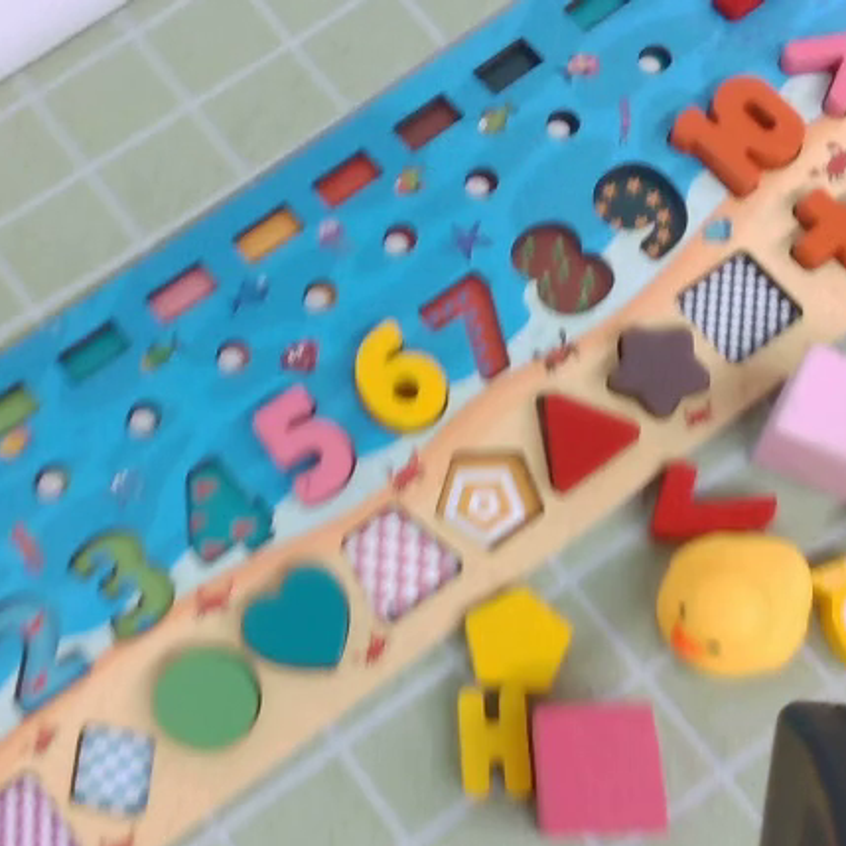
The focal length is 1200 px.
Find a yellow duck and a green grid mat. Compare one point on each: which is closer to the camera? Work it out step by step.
Yellow duck: at (734, 604), depth ≈ 36.0 cm
Green grid mat: at (10, 200), depth ≈ 46.8 cm
Comparison: 36.0 < 46.8
Closer to the camera: yellow duck
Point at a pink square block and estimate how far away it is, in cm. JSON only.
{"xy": [600, 766], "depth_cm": 35.6}
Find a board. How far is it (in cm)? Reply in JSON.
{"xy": [361, 373], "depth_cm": 42.3}
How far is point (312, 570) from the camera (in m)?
0.404
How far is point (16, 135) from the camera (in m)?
0.478
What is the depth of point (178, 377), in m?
0.434
